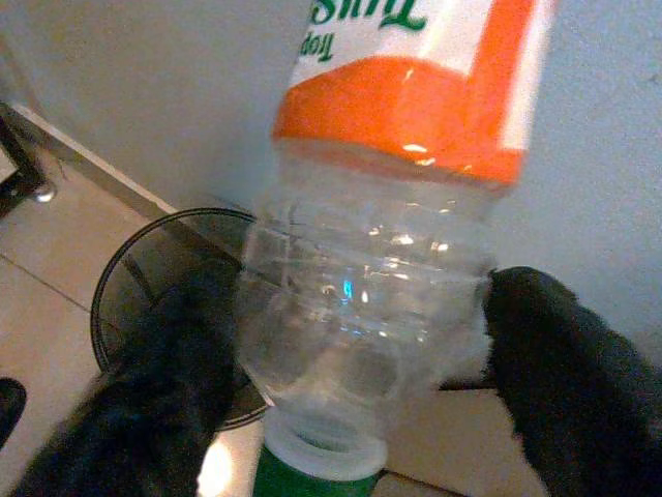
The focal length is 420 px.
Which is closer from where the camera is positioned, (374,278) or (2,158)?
(374,278)

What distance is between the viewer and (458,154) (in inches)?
2.88

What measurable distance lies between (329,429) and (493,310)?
41 millimetres

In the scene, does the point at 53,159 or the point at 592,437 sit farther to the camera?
the point at 53,159

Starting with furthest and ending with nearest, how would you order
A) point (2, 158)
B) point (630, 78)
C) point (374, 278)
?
point (2, 158) > point (630, 78) > point (374, 278)

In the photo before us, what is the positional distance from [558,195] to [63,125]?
2.318ft

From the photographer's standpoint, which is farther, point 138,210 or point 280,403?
point 138,210

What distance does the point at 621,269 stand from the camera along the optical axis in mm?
281

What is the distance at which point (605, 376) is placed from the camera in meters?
0.06

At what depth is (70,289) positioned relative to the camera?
0.69 metres

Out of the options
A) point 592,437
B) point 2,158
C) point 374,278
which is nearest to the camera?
point 592,437

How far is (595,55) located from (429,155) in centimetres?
16.9

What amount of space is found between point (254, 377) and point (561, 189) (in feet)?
0.77

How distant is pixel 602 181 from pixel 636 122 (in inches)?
1.60

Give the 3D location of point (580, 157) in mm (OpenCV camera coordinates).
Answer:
(138, -47, 231)

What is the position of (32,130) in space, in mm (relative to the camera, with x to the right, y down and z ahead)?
(-508, -192, 710)

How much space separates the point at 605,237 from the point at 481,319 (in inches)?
9.03

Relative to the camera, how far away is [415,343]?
0.08 metres

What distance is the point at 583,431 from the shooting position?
63 mm

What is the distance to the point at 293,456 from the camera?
0.09 meters

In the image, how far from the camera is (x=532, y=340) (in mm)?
79

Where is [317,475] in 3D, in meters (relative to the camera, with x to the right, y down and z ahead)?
(-0.003, 0.048, 0.087)

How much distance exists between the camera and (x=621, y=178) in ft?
0.76
